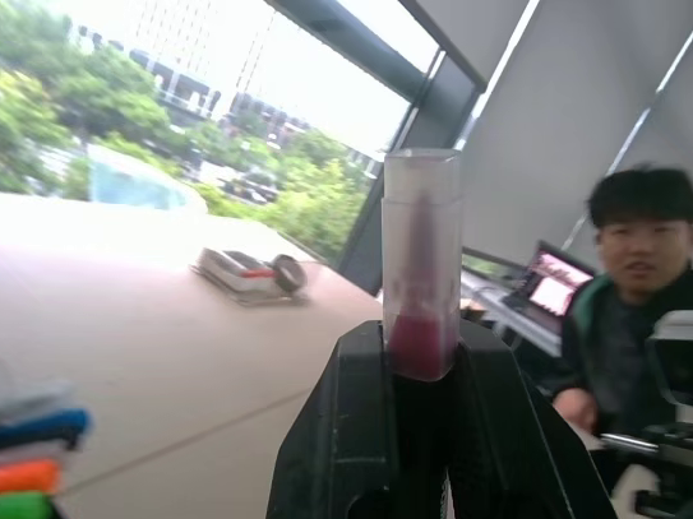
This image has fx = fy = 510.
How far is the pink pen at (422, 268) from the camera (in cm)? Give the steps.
Real size ≈ 3.3 cm
Edge pixels: (422, 149), (422, 380)
Size in pixels = 380 - 149 = 231 px
Depth = focal length · real size / size in pixels = 510 · 3.3 / 231 = 7.3 cm
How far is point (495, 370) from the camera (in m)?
0.07
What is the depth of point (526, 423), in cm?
6.4
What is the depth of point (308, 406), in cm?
7.1
